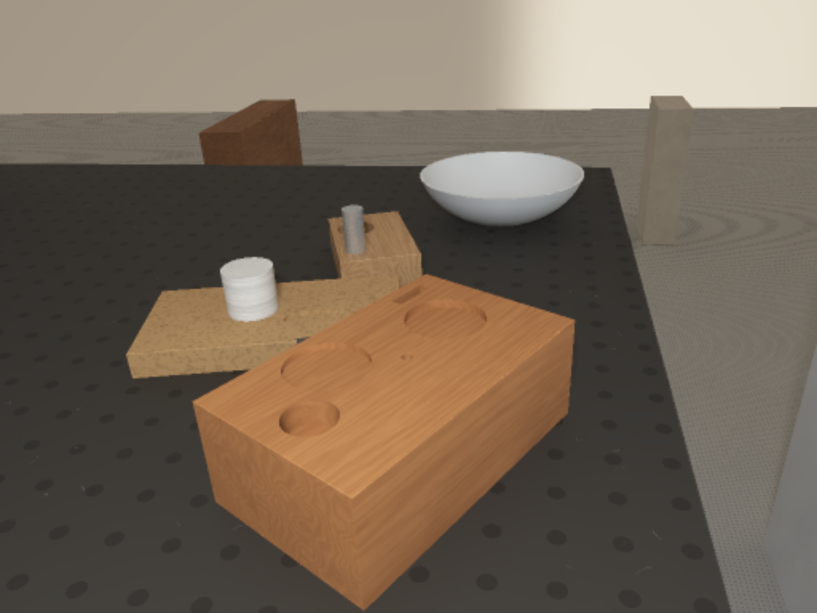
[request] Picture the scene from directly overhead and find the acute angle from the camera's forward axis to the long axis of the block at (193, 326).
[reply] about 87°
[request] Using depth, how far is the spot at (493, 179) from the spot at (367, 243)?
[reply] about 11 inches
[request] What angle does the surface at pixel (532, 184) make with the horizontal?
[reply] about 41°
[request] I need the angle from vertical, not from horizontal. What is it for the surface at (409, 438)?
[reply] about 89°
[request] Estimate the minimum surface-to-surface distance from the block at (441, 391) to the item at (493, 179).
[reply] about 10 inches
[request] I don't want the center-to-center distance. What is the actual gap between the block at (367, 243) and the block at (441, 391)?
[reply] about 5 inches
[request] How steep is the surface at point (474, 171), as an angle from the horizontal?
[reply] about 53°
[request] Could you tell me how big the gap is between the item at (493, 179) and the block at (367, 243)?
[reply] about 2 inches
